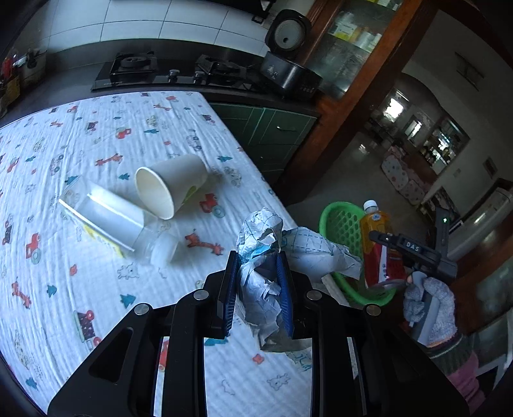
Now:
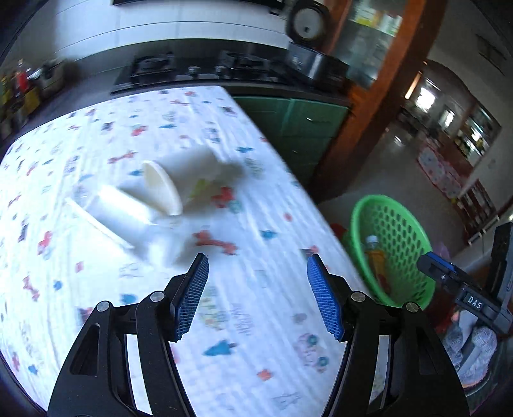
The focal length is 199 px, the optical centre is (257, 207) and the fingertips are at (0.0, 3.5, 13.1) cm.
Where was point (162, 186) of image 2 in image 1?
[156, 191]
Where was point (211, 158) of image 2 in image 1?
[202, 168]
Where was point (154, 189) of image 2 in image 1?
[146, 194]
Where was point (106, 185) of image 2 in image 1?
[97, 187]
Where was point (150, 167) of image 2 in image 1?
[147, 173]
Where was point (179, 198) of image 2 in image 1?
[172, 204]
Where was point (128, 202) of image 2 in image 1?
[121, 205]
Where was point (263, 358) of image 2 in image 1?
[254, 344]
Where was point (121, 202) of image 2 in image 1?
[114, 205]
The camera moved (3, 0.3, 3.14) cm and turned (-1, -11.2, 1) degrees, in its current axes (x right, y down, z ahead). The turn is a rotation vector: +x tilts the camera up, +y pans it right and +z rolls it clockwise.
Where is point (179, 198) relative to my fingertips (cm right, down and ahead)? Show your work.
Match in image 1: (172, 204)
Lens distortion: small
Without the rotation = (172, 204) rotated by (1, 11.2, -1) degrees = (215, 202)
Shift in x = 215 − 179 = 36 px
Pixels from centre = 215 − 257 = -42 px
Depth = (focal length × move right − pixels from centre × move ahead) ÷ shift = (199 × 3 − (-42) × 3.14) ÷ 36 = (597 − (-131.88)) ÷ 36 = 728.88 ÷ 36 = 20.2 cm
Right of the camera ≈ -8.5 cm
Down from the camera ≈ -0.9 cm
From the fingertips = (right, down, depth) − fingertips = (-8.5, -0.9, 20.2) − (0.0, 3.5, 13.1) = (-8.5, -4.4, 7.1) cm
Would the fingertips close on that exact spot? no
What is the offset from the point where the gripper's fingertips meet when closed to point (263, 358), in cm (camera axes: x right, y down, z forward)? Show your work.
Match in image 1: (254, 344)
Lens distortion: large, but it has little effect on this depth
Without the rotation = (254, 344) rotated by (1, 11.2, -1) degrees = (295, 341)
Shift in x = 295 − 263 = 32 px
Pixels from centre = 295 − 257 = 38 px
Depth = (focal length × move right − pixels from centre × move ahead) ÷ shift = (199 × 3 − 38 × 3.14) ÷ 32 = (597 − 119.32) ÷ 32 = 477.68 ÷ 32 = 14.9 cm
Right of the camera ≈ 0.5 cm
Down from the camera ≈ 14.5 cm
From the fingertips = (right, down, depth) − fingertips = (0.5, 14.5, 14.9) − (0.0, 3.5, 13.1) = (0.5, 11.0, 1.8) cm
Would the fingertips close on that exact spot? no
